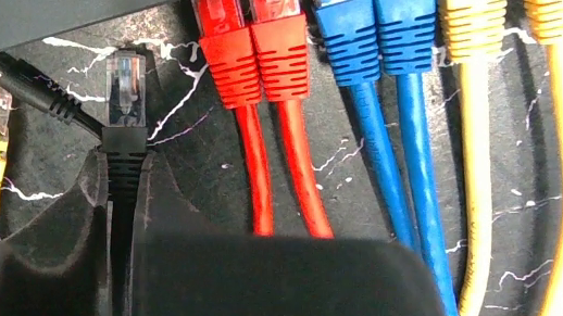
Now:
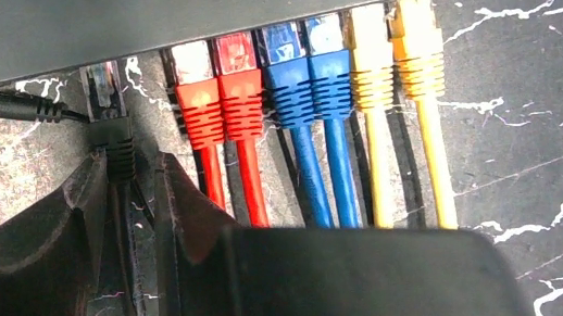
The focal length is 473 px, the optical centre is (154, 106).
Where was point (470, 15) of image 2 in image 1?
out of view
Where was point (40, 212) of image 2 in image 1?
on the gripper
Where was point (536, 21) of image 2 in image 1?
out of view
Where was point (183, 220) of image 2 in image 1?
on the gripper
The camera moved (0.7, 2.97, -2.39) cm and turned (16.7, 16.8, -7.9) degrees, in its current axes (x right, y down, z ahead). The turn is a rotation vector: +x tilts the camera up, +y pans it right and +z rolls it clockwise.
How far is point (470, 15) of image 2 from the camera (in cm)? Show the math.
In image 1: out of view, so can't triangulate
Depth by eye ≈ 17.0 cm
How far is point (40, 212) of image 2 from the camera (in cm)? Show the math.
In image 1: it moves with the camera, so can't triangulate
Depth by eye ≈ 9.4 cm
